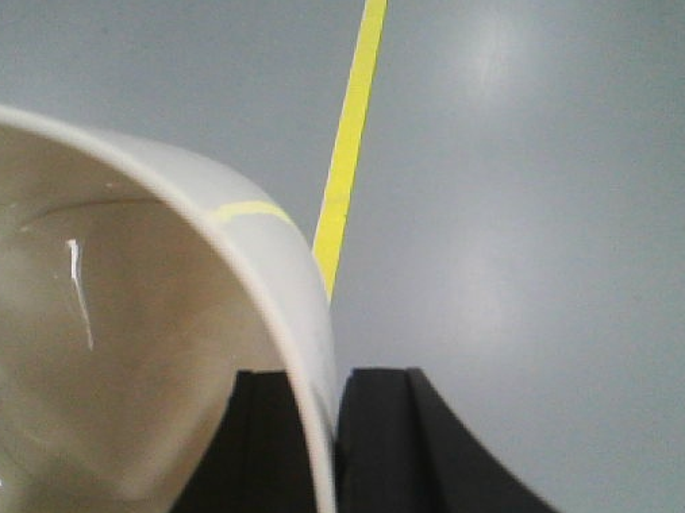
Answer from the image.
Depth-wise, the white bin seen at [100, 381] or pixel [574, 362]: which comes first?
The white bin seen at [100, 381].
Could you check which is nearer to the camera, pixel [192, 66] or pixel [584, 246]?
Pixel [584, 246].
What depth would a depth sensor at the camera report for pixel [15, 219]?
0.18 metres.
If you stretched a string from pixel [192, 66] straight to pixel [574, 362], how long would it be?
1.05 metres.
Let me know the depth of pixel [430, 258].
1.28 metres.
